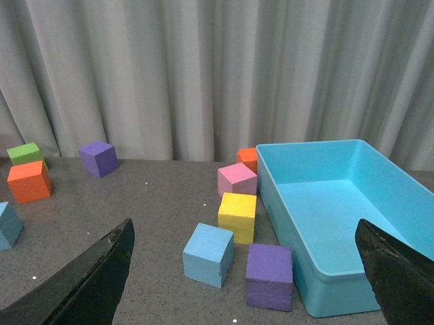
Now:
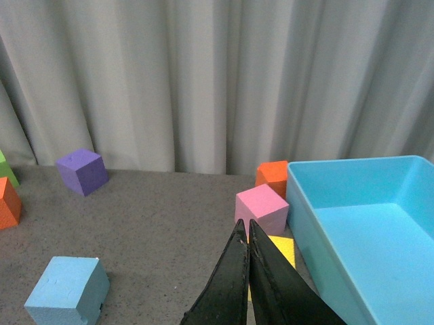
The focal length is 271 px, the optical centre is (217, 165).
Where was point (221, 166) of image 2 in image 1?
[210, 155]
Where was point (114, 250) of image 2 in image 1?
[124, 212]
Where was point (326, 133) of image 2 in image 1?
[294, 126]
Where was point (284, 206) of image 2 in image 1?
[253, 176]
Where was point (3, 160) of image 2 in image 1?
[37, 149]
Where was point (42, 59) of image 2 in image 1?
[70, 70]
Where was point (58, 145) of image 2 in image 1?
[79, 138]
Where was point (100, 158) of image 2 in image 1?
[113, 147]
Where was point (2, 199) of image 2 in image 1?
[40, 175]
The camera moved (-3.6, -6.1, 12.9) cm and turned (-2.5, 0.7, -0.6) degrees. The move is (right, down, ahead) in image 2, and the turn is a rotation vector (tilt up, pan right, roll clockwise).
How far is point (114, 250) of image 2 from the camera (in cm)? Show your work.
Same point in image 1: (124, 212)
Lens distortion: small
Without the rotation = (124, 212) rotated by (2.5, -0.7, 0.6) degrees = (120, 199)
Shift in y = 199 − 250 = -51 px
Pixels from centre = 199 − 165 = 34 px
Depth = (focal length × move down − pixels from centre × move ahead) / shift = (271 × (-6.1) − 34 × 12.9) / (-51) = (-1653.1 − 438.6) / (-51) = -2091.7 / (-51) = 41.0 cm
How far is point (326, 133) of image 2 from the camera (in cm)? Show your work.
Same point in image 1: (294, 126)
Lens distortion: small
Without the rotation = (294, 126) rotated by (2.5, -0.7, 0.6) degrees = (291, 115)
Shift in x = 291 − 326 = -35 px
Pixels from centre = 291 − 217 = 74 px
Depth = (focal length × move right − pixels from centre × move ahead) / shift = (271 × (-3.6) − 74 × 12.9) / (-35) = (-975.6 − 954.6) / (-35) = -1930.2 / (-35) = 55.1 cm
